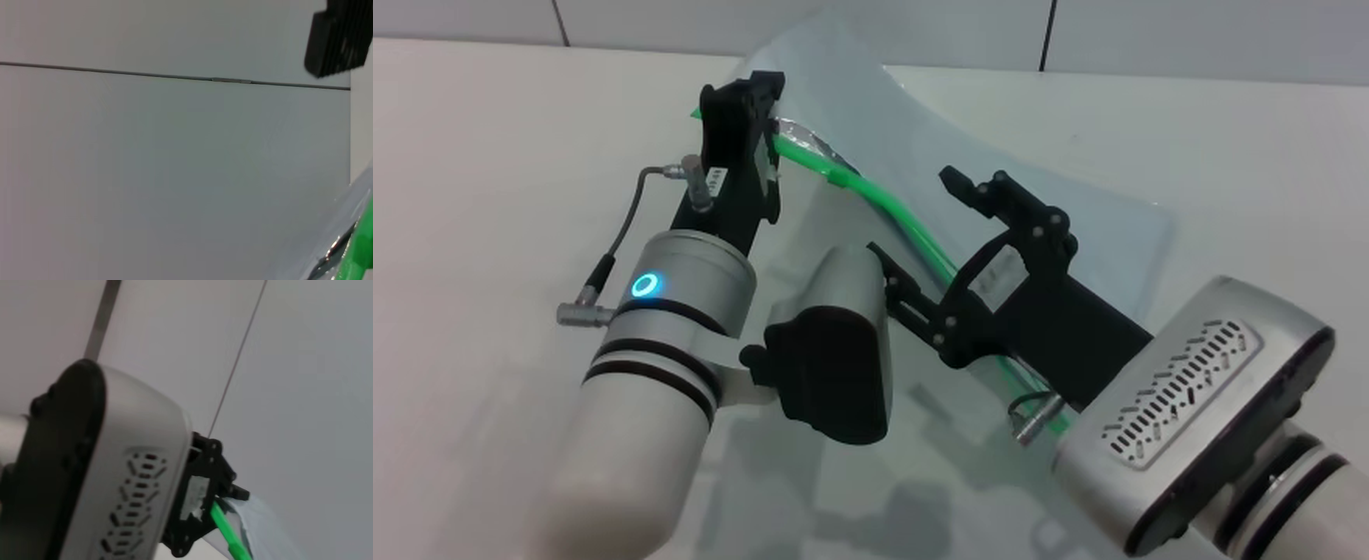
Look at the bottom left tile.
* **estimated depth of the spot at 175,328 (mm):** 657
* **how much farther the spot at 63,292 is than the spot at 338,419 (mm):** 282
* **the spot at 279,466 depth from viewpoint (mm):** 499
